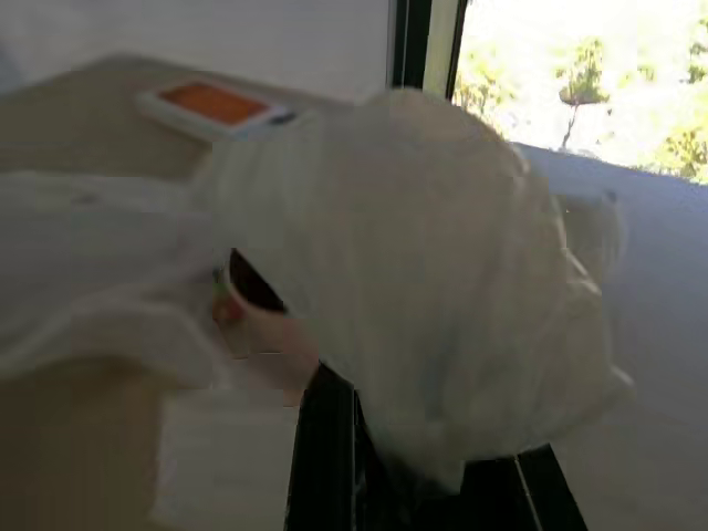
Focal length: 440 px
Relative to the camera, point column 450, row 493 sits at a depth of 6.3 centimeters.
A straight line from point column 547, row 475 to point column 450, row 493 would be 1.4 centimeters long.
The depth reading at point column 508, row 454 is 6.3 centimeters.
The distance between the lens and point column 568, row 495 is 5.8 centimeters.
